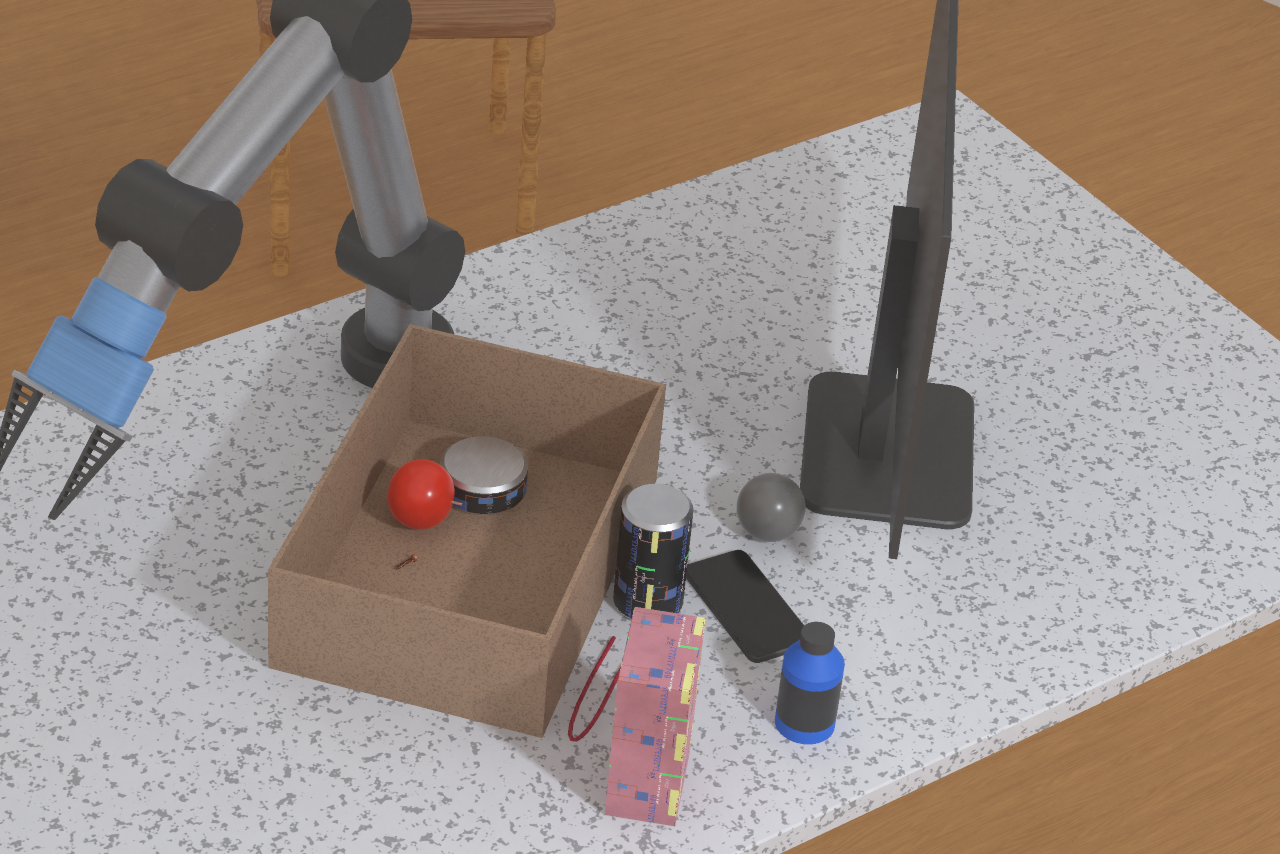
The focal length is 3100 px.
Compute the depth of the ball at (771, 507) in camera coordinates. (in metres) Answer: 2.95 meters.
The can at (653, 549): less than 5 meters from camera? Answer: Yes.
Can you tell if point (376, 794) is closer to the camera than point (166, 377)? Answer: Yes.
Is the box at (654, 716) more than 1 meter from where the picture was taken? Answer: Yes.
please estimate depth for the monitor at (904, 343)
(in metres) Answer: 2.97 meters.
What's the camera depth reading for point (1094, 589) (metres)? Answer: 2.97 meters.
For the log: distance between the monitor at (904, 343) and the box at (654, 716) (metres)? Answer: 0.54 meters.
